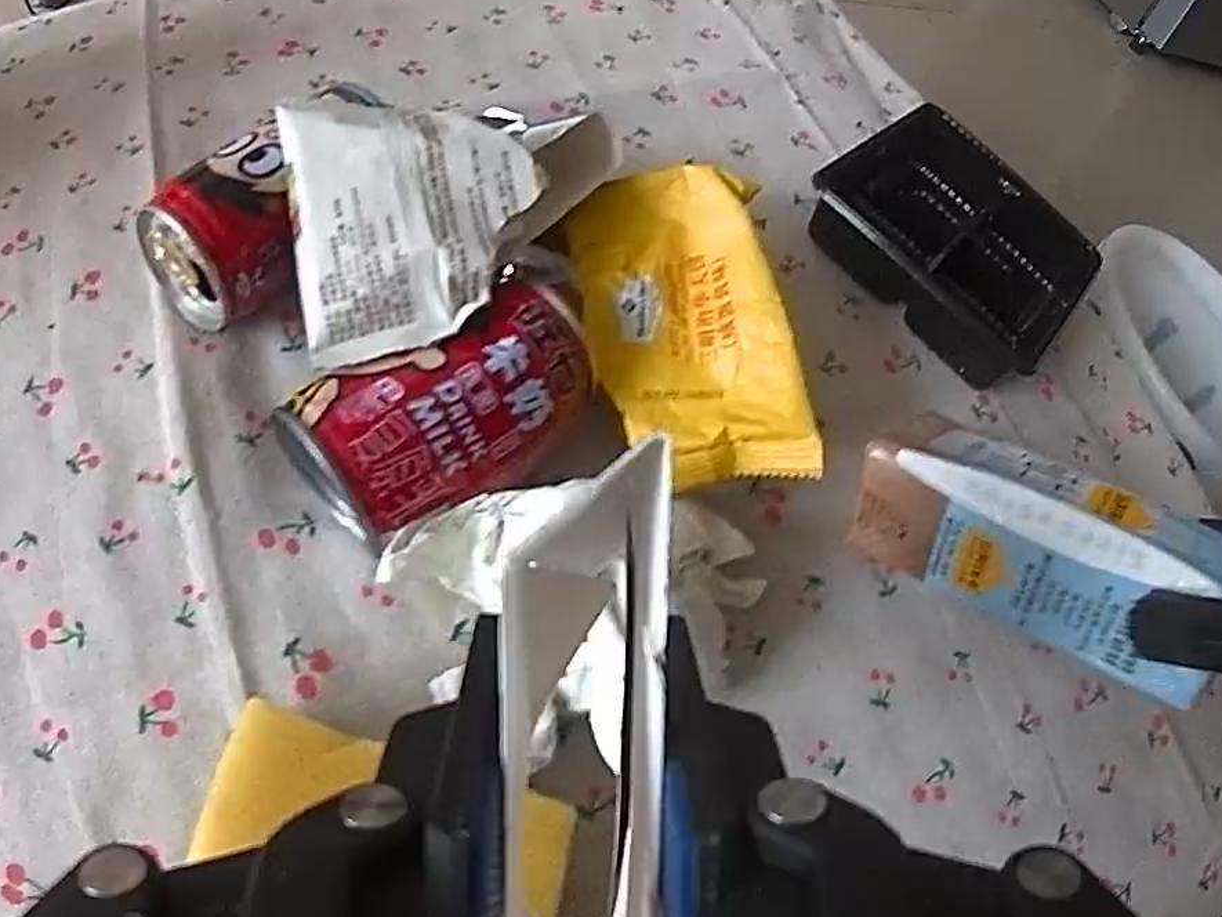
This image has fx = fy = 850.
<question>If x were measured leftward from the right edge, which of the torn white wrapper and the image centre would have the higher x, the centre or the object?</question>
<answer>The object</answer>
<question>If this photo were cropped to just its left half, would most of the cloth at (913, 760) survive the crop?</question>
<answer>No</answer>
